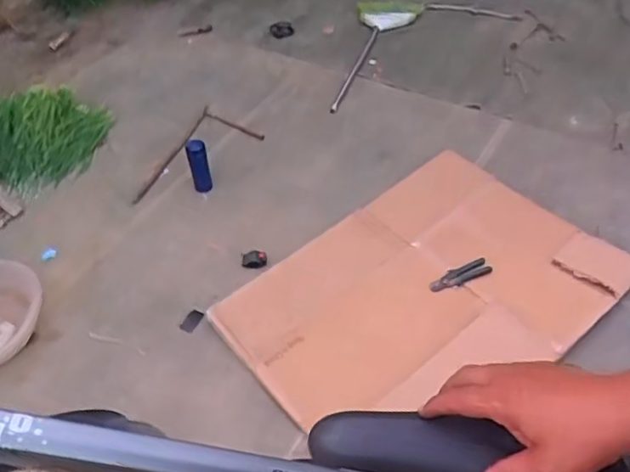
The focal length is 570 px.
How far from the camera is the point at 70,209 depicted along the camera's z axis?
1786 mm

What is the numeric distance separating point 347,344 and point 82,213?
0.946 m

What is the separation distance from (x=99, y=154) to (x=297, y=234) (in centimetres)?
75.2

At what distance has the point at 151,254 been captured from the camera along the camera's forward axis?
5.487 ft

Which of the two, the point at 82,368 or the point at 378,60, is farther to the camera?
the point at 378,60

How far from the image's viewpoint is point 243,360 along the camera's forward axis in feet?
4.638

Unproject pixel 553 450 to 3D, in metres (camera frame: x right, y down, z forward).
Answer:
(0.171, 0.154, 0.409)

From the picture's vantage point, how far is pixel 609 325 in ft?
4.504

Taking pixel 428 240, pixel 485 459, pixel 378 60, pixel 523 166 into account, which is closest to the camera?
pixel 485 459

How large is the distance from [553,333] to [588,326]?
0.277 feet

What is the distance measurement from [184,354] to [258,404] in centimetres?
24.3

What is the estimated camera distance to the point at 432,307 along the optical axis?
4.805ft

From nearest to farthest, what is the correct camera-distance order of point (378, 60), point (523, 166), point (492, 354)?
point (492, 354) < point (523, 166) < point (378, 60)

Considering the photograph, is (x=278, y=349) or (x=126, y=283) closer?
(x=278, y=349)

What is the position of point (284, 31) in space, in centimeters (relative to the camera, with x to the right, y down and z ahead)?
(-12.8, -85.5, 237.8)

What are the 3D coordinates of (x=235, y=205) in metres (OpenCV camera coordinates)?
(-0.247, -0.093, 1.756)

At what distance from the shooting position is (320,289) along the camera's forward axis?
148.6cm

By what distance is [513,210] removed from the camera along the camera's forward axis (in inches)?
63.51

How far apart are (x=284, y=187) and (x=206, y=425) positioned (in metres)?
0.795

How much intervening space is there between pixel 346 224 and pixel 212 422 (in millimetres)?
649

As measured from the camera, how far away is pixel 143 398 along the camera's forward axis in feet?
4.435

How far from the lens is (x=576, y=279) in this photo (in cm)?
145.3

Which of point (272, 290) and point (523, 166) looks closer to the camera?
point (272, 290)
